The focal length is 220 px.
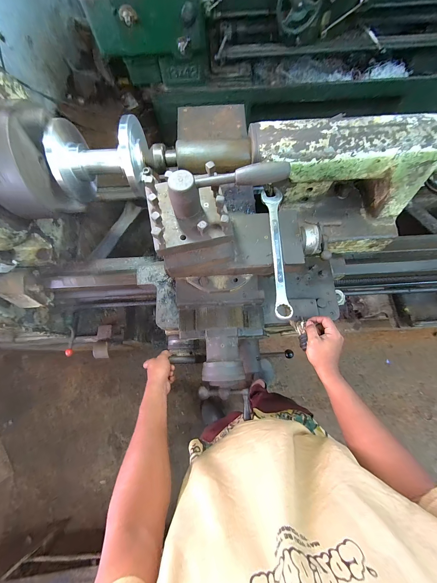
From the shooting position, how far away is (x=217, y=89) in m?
1.576

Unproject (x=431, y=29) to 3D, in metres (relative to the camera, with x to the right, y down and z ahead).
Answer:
(1.467, -1.803, 1.547)

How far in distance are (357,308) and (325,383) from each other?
3.513 feet

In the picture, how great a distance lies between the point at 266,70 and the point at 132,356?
215.6cm

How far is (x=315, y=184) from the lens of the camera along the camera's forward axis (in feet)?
1.835

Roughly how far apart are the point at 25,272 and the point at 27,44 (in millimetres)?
2363

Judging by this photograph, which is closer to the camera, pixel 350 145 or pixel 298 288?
pixel 350 145

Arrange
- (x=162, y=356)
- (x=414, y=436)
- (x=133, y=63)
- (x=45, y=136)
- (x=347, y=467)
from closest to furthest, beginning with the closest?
(x=347, y=467) < (x=45, y=136) < (x=162, y=356) < (x=414, y=436) < (x=133, y=63)

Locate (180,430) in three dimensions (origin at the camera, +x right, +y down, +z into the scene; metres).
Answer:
(-0.228, 0.842, 1.359)

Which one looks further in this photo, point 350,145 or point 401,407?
point 401,407

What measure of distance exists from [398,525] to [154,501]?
34.5 centimetres

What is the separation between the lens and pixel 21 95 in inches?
22.18

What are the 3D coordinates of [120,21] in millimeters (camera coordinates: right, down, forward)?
(-505, -1393, 1162)

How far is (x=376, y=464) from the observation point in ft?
1.275

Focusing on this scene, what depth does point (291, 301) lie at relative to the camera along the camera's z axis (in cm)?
58.3

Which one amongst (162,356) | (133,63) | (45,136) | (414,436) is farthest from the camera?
(133,63)

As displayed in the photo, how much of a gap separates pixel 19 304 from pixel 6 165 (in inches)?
16.26

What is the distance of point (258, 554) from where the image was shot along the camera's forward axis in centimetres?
20.4

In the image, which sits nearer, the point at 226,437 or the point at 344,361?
the point at 226,437

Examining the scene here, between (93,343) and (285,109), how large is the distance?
215.5 centimetres

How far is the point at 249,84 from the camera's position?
1.623m

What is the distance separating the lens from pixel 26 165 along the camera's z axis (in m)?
0.437

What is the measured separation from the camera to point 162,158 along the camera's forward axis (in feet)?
1.595
